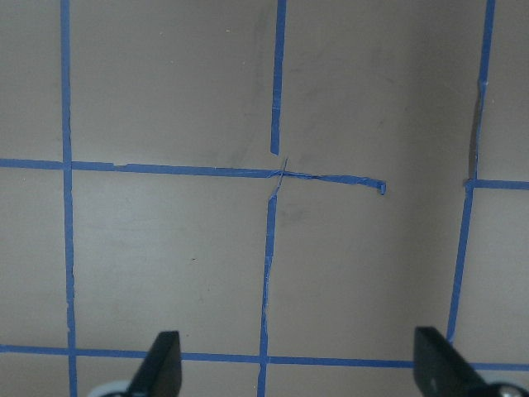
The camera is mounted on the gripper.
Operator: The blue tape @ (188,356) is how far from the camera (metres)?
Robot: 0.491
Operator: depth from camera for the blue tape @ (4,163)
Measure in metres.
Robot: 0.452
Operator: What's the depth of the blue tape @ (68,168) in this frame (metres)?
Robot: 0.453
